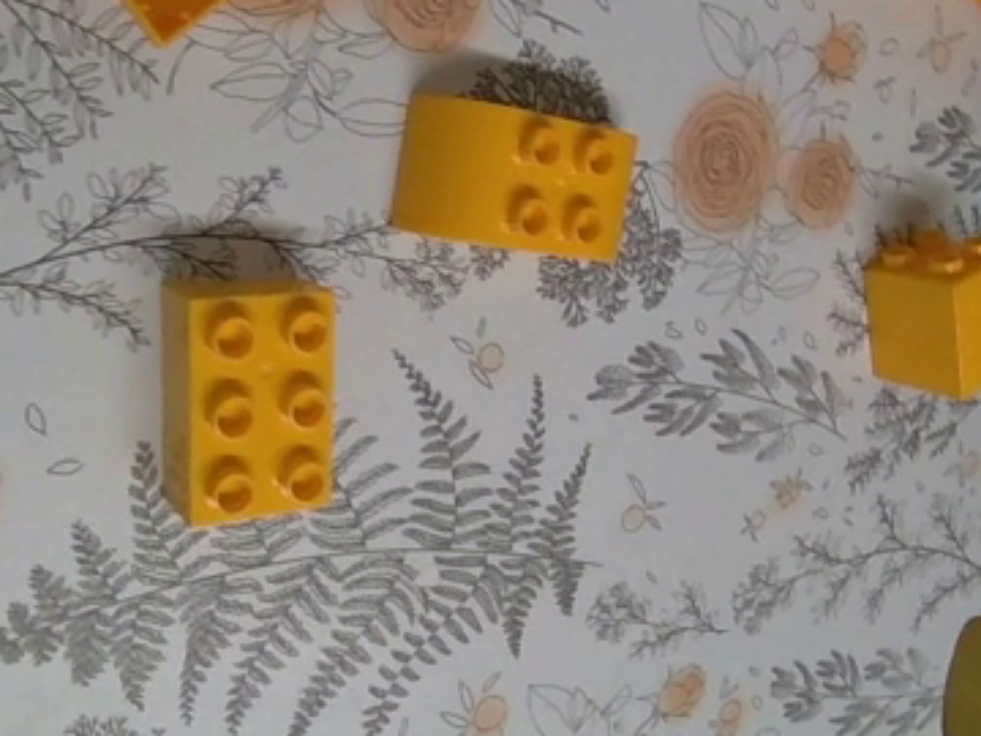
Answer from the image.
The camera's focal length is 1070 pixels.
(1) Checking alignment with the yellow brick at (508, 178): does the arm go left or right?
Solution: right
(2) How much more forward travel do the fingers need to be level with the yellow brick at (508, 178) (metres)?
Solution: 0.157 m
